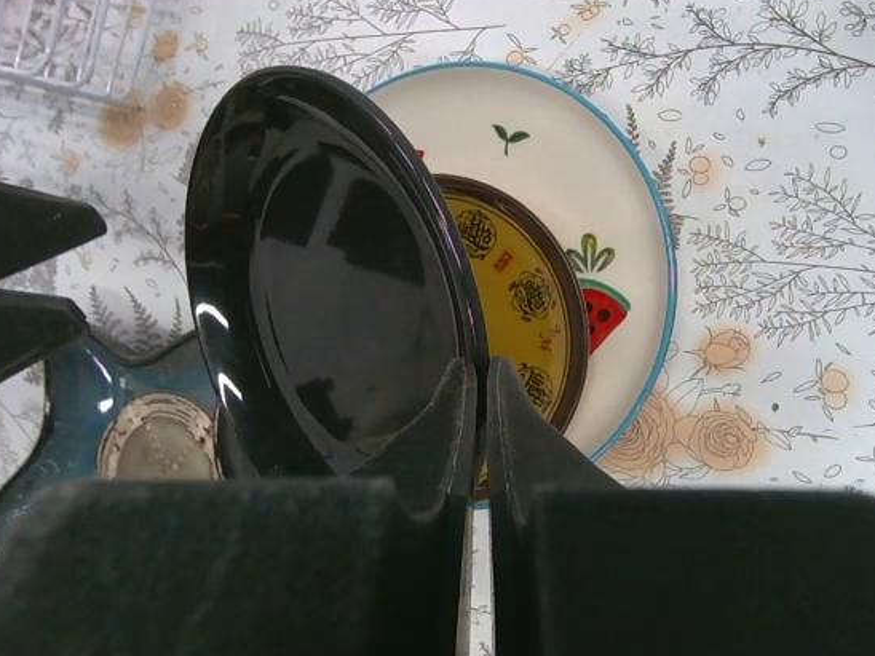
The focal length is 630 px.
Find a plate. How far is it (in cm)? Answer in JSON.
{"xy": [502, 126], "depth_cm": 29.3}
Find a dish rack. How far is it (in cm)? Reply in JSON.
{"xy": [66, 15], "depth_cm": 42.2}
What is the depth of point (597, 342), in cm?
27.5
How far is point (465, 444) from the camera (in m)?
0.093
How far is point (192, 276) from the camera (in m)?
0.232
